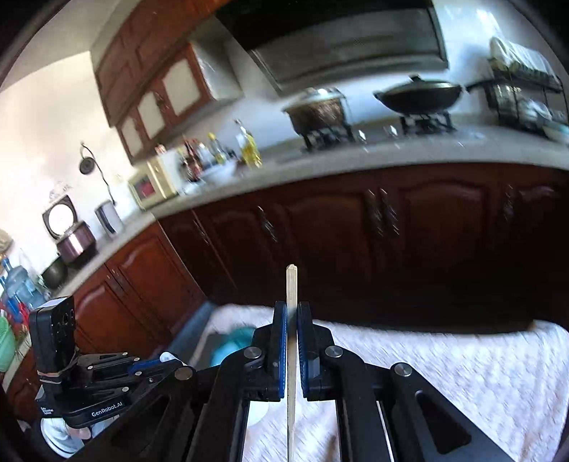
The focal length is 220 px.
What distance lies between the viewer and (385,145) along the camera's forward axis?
1.813 ft

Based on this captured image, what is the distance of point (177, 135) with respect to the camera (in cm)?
142.0

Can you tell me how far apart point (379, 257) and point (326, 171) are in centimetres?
35.7

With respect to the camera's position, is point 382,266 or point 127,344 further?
point 127,344

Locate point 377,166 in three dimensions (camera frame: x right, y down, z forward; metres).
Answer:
(0.262, -0.186, 0.572)

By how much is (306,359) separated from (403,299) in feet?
2.879

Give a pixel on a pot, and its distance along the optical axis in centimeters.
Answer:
[317, 108], 71.5 centimeters

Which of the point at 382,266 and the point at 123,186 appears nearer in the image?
the point at 382,266

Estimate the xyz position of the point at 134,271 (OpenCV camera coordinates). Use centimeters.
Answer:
(-86.7, 21.6, 105.5)

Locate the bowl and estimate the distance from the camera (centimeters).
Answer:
[230,344], 35.9 centimeters

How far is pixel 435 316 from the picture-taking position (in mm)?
734

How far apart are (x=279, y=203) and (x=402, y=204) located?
420 millimetres

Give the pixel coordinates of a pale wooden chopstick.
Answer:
(292,285)

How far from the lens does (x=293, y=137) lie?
120.9cm

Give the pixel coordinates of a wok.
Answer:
[418, 96]

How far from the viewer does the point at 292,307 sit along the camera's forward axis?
115mm

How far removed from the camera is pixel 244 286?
1.192m

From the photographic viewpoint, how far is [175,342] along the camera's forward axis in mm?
1212

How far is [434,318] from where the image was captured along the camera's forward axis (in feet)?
2.439

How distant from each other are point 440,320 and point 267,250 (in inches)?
32.98

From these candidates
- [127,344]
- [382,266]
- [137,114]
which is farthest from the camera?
[137,114]
